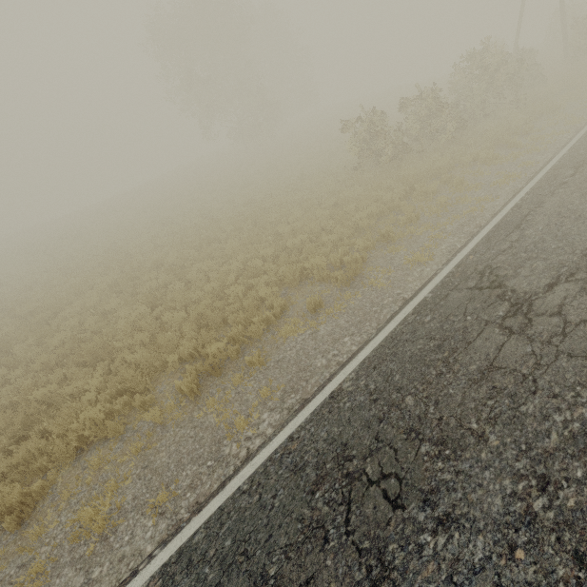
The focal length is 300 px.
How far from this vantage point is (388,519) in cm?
351

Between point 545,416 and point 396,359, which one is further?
point 396,359

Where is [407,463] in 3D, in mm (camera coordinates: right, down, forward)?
(1454, 2167, 3919)

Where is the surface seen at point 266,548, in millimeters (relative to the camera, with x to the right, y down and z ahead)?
(-320, 3045, 3675)

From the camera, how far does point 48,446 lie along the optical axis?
628cm

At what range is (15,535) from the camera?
16.7 ft

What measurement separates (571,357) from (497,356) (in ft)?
2.88

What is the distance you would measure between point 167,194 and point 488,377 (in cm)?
2908

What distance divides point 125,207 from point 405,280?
29043 millimetres

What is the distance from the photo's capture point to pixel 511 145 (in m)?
12.0

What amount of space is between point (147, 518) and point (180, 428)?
1455mm

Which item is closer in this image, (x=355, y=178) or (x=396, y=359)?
(x=396, y=359)

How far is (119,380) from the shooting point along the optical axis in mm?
6949

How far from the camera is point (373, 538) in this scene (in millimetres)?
3415

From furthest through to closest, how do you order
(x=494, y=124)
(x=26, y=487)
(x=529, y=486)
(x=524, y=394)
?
(x=494, y=124), (x=26, y=487), (x=524, y=394), (x=529, y=486)

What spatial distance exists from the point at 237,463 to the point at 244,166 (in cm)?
2668

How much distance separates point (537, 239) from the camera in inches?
265

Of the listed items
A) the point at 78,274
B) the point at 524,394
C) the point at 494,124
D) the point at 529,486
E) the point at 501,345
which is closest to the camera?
the point at 529,486

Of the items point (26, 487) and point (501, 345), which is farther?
point (26, 487)

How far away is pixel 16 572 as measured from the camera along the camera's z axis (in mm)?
4583

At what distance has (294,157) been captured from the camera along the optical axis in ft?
79.0

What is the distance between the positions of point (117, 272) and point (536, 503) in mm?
15531
